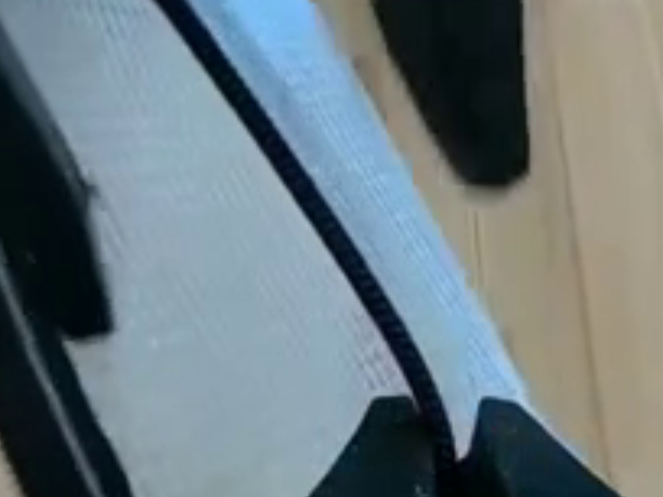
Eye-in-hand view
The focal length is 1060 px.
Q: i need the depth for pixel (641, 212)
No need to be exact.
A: It's roughly 43 centimetres from the lens.
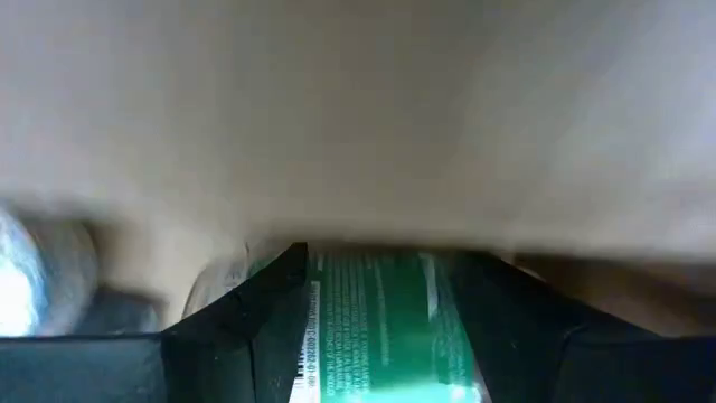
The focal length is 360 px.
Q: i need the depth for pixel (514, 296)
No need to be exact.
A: It's roughly 7 centimetres from the lens.
